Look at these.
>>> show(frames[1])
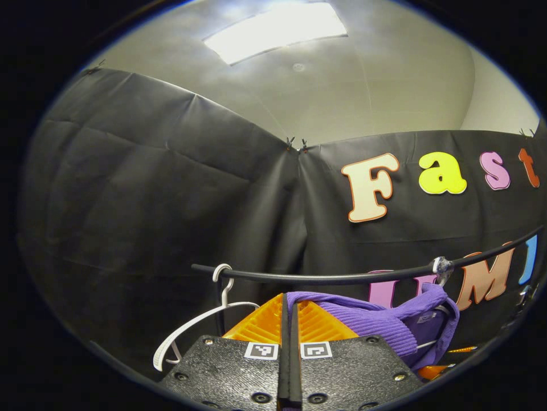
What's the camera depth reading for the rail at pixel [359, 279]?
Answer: From the look of it, the rail at pixel [359, 279] is 207 mm from the camera.
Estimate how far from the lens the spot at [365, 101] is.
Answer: The camera sees the spot at [365, 101] at a depth of 1232 mm.
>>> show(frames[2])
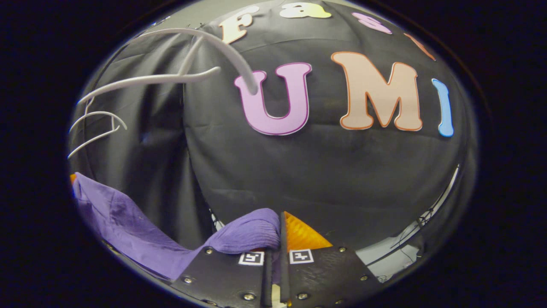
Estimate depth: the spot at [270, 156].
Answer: The z-distance from the camera to the spot at [270, 156] is 511 mm.
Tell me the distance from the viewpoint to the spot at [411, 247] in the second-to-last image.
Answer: The spot at [411, 247] in the second-to-last image sits 509 mm from the camera.
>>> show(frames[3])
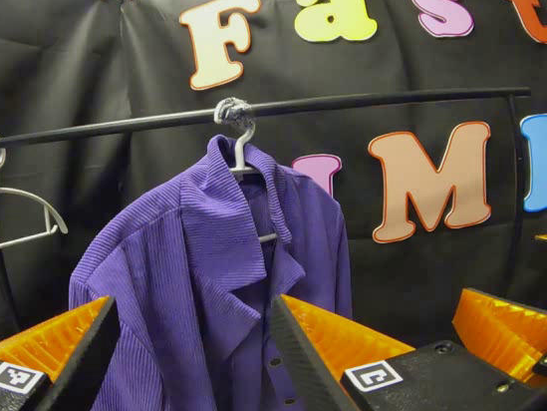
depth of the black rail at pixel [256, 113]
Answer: The range from the camera to the black rail at pixel [256, 113] is 343 mm.
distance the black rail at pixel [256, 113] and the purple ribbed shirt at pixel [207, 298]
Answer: The black rail at pixel [256, 113] and the purple ribbed shirt at pixel [207, 298] sit about 229 mm from each other.
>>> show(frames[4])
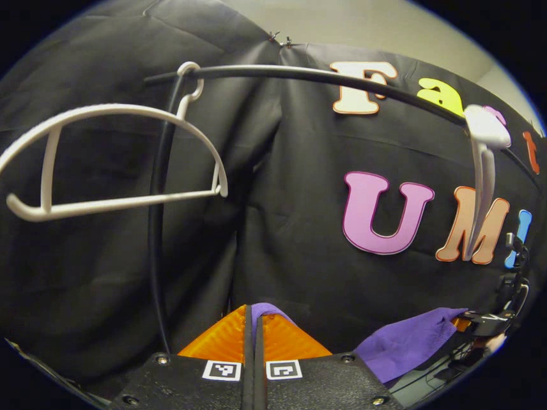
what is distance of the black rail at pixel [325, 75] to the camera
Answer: From where the picture was taken, the black rail at pixel [325, 75] is about 166 mm away.
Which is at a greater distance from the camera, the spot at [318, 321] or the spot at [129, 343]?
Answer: Of the spot at [318, 321] and the spot at [129, 343], the one sitting further away is the spot at [318, 321].
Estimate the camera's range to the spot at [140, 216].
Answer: Measured from the camera, the spot at [140, 216] is 382 mm away.
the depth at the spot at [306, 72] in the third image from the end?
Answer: The spot at [306, 72] in the third image from the end has a depth from the camera of 342 mm.
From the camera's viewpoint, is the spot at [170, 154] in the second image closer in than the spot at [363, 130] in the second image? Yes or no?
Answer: No
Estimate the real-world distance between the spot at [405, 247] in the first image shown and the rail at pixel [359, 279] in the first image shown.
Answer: The estimated distance from the rail at pixel [359, 279] in the first image shown to the spot at [405, 247] in the first image shown is 490 mm.
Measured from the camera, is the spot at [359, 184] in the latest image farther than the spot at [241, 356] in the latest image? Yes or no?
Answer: Yes
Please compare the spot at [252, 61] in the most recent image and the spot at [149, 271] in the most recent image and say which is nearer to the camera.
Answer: Of the spot at [149, 271] in the most recent image and the spot at [252, 61] in the most recent image, the one nearer the lens is the spot at [149, 271] in the most recent image.
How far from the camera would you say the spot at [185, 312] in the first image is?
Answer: The scene depth at the spot at [185, 312] in the first image is 391 mm.
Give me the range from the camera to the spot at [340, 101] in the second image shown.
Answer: From the lens, the spot at [340, 101] in the second image shown is about 344 mm away.
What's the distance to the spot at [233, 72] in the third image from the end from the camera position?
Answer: The camera is separated from the spot at [233, 72] in the third image from the end by 445 mm.
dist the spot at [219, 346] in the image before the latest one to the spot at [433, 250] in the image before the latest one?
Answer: Straight-line distance, the spot at [219, 346] in the image before the latest one to the spot at [433, 250] in the image before the latest one: 649 mm.
